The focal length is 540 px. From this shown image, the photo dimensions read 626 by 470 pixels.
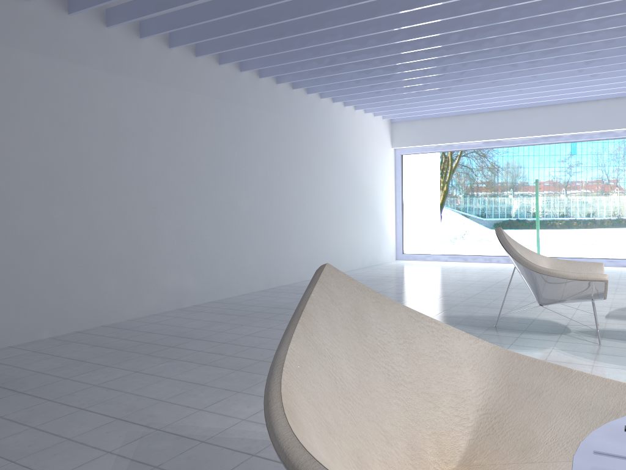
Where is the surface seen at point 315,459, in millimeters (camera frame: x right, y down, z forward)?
(4, 376, 910)

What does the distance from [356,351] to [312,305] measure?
0.55 feet

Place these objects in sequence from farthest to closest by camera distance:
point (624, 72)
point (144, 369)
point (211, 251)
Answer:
point (624, 72) → point (211, 251) → point (144, 369)

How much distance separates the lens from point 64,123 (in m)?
4.16

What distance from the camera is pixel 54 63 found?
4.08 m

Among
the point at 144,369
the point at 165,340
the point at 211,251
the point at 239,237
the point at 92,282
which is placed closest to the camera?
the point at 144,369

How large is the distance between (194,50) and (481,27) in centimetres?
274

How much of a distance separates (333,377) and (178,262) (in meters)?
4.13

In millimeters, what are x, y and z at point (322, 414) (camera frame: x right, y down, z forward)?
(21, 391, 1182)

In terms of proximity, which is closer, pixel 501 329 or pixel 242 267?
pixel 501 329

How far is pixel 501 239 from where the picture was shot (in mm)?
3977

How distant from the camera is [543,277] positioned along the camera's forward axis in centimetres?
360

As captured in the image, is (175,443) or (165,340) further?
(165,340)

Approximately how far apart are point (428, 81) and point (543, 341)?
13.1 feet

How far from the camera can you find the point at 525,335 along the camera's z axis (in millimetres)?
3839

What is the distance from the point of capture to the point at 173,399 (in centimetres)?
265

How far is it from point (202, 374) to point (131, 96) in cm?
276

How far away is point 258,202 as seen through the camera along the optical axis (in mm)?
6269

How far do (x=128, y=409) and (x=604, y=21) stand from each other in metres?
4.88

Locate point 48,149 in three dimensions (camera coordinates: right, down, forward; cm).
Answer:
(-198, -64, 405)

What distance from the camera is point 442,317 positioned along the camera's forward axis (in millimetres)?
4506

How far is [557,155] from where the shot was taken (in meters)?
9.85

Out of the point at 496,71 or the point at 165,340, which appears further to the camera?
the point at 496,71
